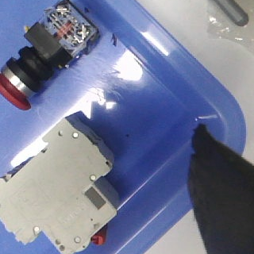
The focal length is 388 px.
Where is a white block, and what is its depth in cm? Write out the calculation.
Location: (58, 195)
Opposite edges: (30, 159), (97, 231)
Size in pixels = sqrt((97 - 30)^2 + (231 - 159)^2) = 98 px
Actual size ≈ 6.1 cm
Distance = focal length * actual size / size in pixels = 388 * 6.1 / 98 = 24.2 cm
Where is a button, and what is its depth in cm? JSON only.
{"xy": [43, 57], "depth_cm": 25.4}
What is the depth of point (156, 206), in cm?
24.9
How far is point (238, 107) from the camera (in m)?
0.241
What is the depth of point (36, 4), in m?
0.286
